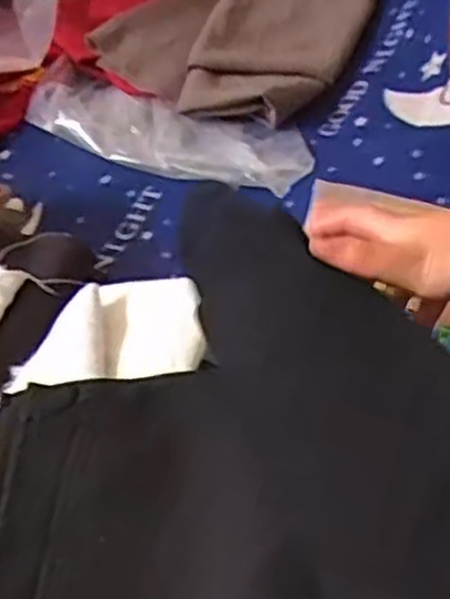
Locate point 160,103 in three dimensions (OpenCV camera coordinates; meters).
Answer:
(-0.066, -0.206, 0.836)

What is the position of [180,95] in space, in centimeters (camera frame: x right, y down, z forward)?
(-4.5, -21.5, 83.7)

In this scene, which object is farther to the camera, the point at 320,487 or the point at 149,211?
the point at 149,211

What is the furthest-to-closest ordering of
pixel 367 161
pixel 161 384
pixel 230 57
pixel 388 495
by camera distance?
pixel 230 57 → pixel 367 161 → pixel 161 384 → pixel 388 495

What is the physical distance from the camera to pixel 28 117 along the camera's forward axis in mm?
884

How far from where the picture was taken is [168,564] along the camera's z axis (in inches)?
17.62

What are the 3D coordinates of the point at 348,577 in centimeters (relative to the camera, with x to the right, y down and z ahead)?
(6.6, 14.9, 39.1)

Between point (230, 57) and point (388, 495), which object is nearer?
point (388, 495)

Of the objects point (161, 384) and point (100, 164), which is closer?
point (161, 384)

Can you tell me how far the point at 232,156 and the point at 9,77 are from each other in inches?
11.06

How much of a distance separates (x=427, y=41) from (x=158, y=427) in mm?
544

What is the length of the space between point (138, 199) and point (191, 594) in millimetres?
443

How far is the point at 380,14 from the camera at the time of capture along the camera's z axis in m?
0.905

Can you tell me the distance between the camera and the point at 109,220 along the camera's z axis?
775 millimetres

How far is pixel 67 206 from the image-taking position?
78.5 centimetres

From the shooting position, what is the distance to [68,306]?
62.7cm

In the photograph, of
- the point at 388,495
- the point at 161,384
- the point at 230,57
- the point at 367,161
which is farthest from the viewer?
the point at 230,57

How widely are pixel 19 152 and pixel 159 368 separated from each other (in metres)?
0.402

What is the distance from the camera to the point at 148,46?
32.74 inches

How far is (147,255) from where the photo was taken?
73.6 centimetres

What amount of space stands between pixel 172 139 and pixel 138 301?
0.263 meters

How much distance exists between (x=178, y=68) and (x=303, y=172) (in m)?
0.189

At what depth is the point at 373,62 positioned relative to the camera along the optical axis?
0.867m
